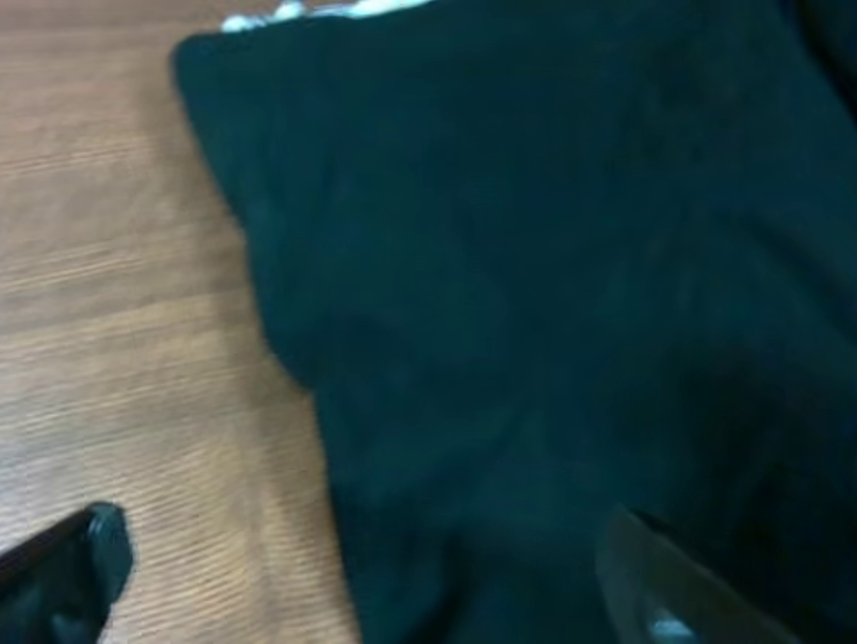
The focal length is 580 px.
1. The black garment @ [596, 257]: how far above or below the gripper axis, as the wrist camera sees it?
0.6 centimetres up
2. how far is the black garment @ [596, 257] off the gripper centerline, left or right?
8.0 centimetres to the right
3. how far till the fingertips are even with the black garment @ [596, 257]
12.3 centimetres
